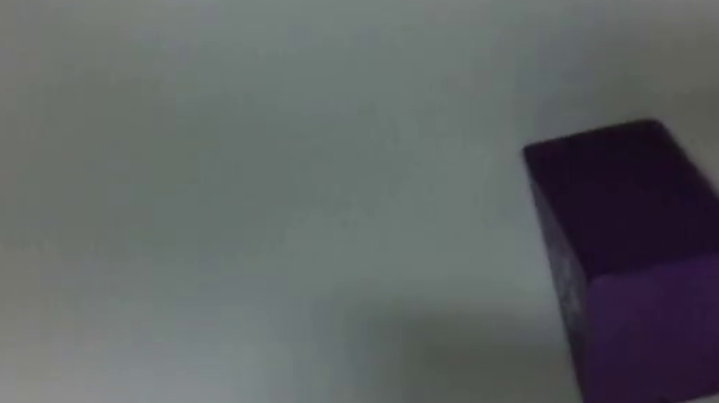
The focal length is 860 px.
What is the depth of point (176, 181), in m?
0.185
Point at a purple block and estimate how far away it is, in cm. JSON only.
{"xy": [640, 265], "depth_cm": 15.0}
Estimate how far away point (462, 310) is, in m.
0.183
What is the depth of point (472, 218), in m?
0.183
